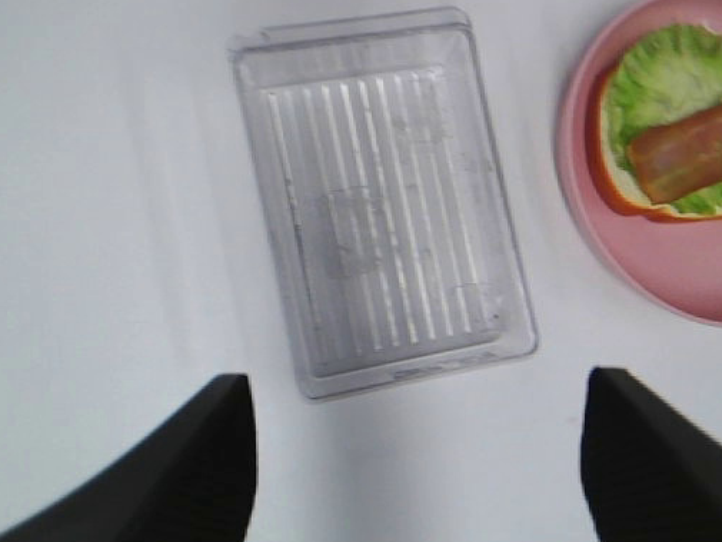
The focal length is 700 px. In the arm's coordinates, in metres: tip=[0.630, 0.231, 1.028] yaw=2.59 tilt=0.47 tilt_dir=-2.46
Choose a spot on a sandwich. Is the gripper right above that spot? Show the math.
Sandwich: pixel (699, 122)
Where the gripper would land: (318, 327)
Error right in the image ≈ 0.224 m
Error up in the image ≈ 0.128 m
Image right, in the arm's axes = (cos(yaw), sin(yaw)) = (cos(2.59), sin(2.59)) = (-0.852, 0.524)
Image up, in the arm's axes = (-sin(yaw), cos(yaw)) = (-0.524, -0.852)
Move = error right · image right + error up · image up = 0.224 · (-0.852, 0.524) + 0.128 · (-0.524, -0.852) = (-0.258, 0.008) m
Target = tip + move = (0.630, 0.231) + (-0.258, 0.008) = (0.372, 0.239) m
Length of the move = √((-0.258)² + 0.008²) = 0.258 m
Lined up (within 0.02 m)? 0.258 ≥ 0.02, so no
